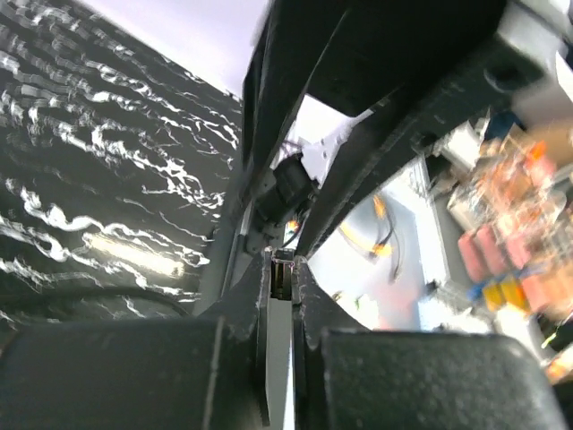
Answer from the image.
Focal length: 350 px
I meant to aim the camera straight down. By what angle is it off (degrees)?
47 degrees
